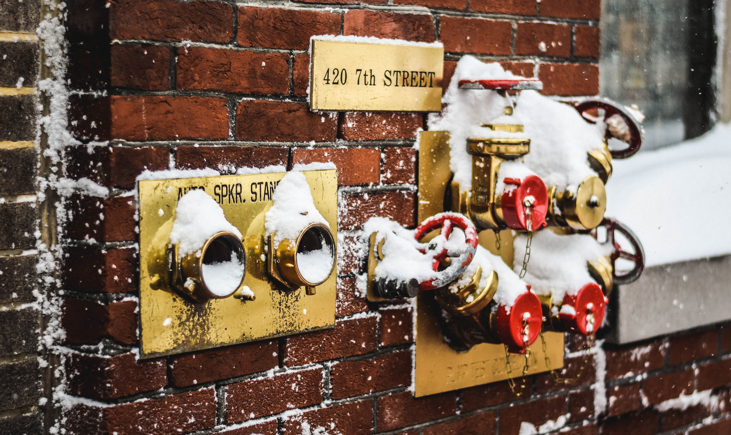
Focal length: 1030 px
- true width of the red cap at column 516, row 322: 0.10 m
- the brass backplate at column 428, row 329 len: 0.44 m
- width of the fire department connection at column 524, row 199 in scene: 0.44 m
